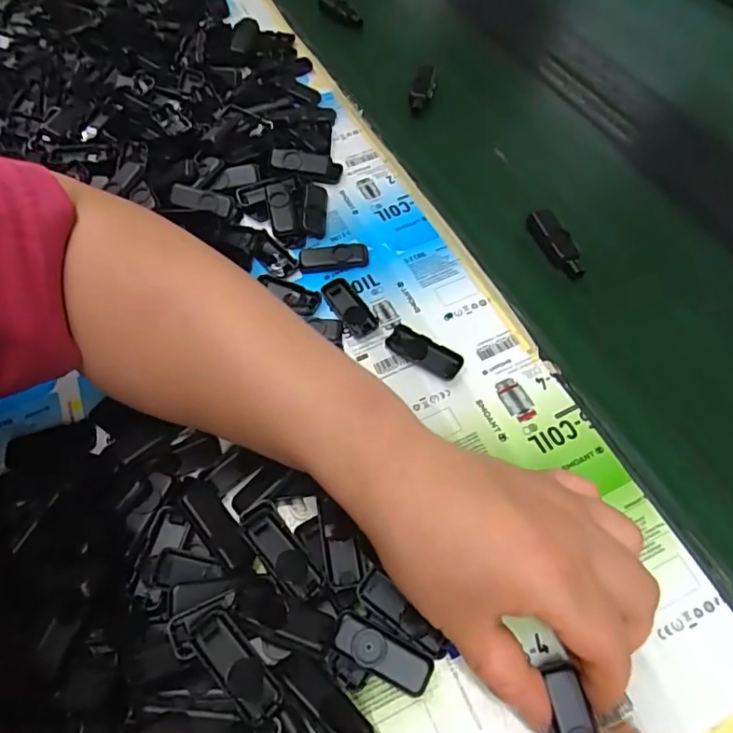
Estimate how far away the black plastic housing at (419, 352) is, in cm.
31.1
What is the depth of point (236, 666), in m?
0.219
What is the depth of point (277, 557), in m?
0.245
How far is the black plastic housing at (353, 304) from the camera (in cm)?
33.1
